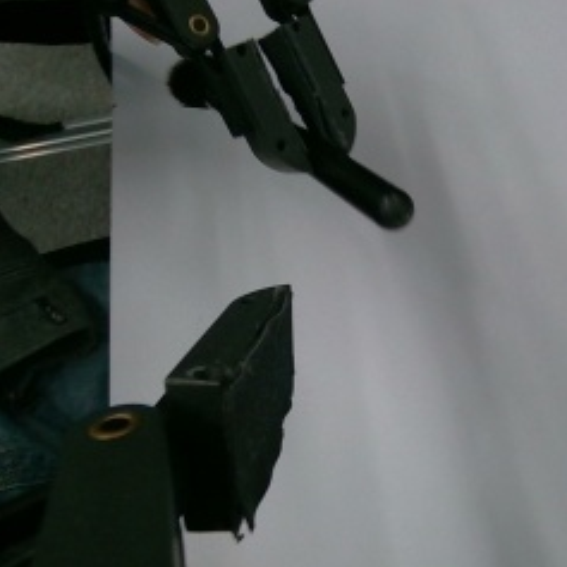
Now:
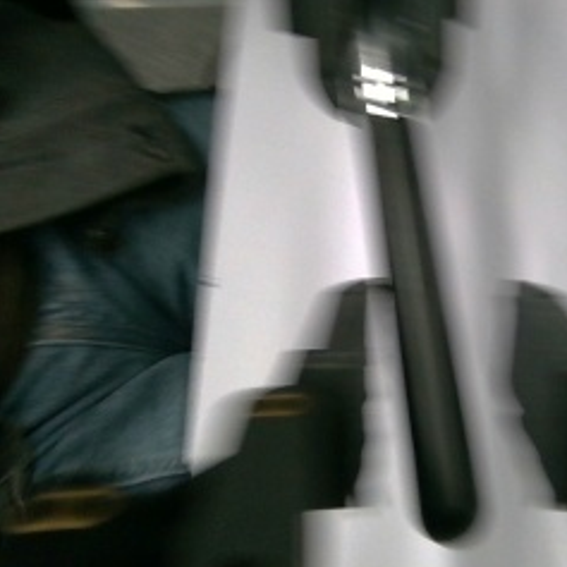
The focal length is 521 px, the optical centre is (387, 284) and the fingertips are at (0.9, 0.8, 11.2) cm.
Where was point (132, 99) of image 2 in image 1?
[31, 274]
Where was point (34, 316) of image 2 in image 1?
out of view
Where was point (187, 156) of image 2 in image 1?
[83, 315]
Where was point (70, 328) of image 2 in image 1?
[4, 476]
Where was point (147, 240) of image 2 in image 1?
[59, 393]
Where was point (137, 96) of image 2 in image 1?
[36, 270]
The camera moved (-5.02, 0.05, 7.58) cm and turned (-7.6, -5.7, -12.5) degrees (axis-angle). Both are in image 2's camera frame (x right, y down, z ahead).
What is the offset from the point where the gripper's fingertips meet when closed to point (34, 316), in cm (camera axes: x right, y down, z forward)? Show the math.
In image 1: out of view, so can't triangulate
Depth by eye ≈ 23.5 cm
Right of the camera ≈ -16.1 cm
Down from the camera ≈ 1.5 cm
Offset = (right, down, depth) - fingertips = (-16.1, 1.5, 23.5) - (0.9, 0.8, 11.2) = (-17.0, 0.7, 12.3) cm
Would the fingertips close on that exact spot? no
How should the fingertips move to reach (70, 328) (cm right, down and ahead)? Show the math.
In image 1: (4, 476)
Lens distortion: small
Corrected for the turn = (4, 476) rotated by (7.6, 5.7, 12.5) degrees = (66, 319)
Shift in y = 319 - 328 = -9 px, too small to triangulate
Depth by eye ≈ 24.2 cm
Right of the camera ≈ -14.9 cm
Down from the camera ≈ 2.1 cm
Offset = (right, down, depth) - fingertips = (-14.9, 2.1, 24.2) - (0.9, 0.8, 11.2) = (-15.8, 1.3, 13.0) cm
Would the fingertips close on that exact spot? no
